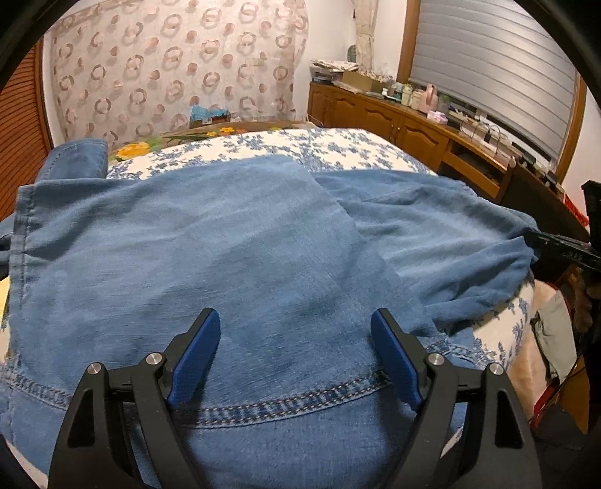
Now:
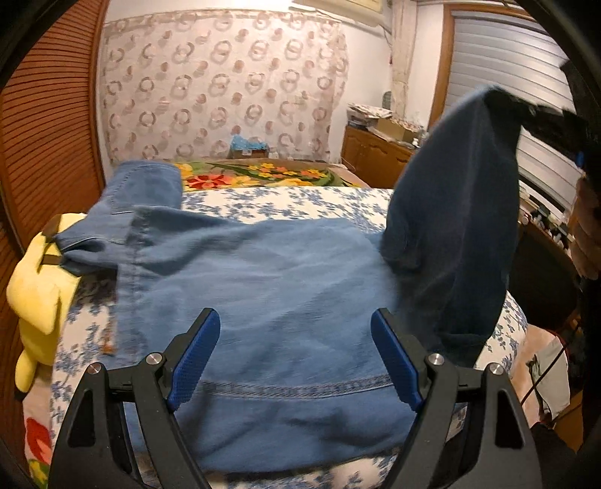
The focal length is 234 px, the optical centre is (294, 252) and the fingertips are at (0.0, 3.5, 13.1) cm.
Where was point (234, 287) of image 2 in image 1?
[120, 260]
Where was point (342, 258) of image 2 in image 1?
[268, 202]
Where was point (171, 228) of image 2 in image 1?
[60, 202]
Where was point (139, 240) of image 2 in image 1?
[26, 225]
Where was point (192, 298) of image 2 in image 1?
[73, 282]
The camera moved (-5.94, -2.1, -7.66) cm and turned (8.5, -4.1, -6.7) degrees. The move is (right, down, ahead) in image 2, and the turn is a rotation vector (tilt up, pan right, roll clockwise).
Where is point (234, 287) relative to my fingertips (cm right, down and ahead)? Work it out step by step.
Same point in image 1: (120, 260)
Lens distortion: too large to triangulate
Depth ≈ 20.8 cm
Right of the camera ≈ -5.5 cm
Down from the camera ≈ 3.2 cm
From the fingertips = (right, down, depth) - fingertips = (-5.5, 3.2, 20.8) - (0.0, 3.5, 13.1) = (-5.5, -0.3, 7.7) cm
Is that point where the fingertips would close? no
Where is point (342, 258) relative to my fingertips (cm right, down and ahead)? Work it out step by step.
Same point in image 1: (268, 202)
Lens distortion: small
With the camera's turn undone = (268, 202) rotated by (-8.5, 4.1, 6.7) degrees = (289, 236)
Disparity in x = 289 - 342 = -53 px
Pixels from centre = 289 - 294 = -5 px
Depth = (focal length * move right - pixels from centre * move ahead) / disparity = (234 * (-5.94) - (-5) * (-7.66)) / (-53) = (-1389.96 - 38.3) / (-53) = -1428.26 / (-53) = 26.9 cm
Right of the camera = (x - centre x) * depth / focal length = (342 - 294) * 26.9 / 234 = 5.5 cm
Down from the camera = (y - centre y) * depth / focal length = (258 - 252) * 26.9 / 234 = 0.7 cm
From the fingertips = (right, down, depth) - fingertips = (5.5, 0.7, 26.9) - (0.0, 3.5, 13.1) = (5.5, -2.8, 13.8) cm
Is that point where the fingertips would close? no
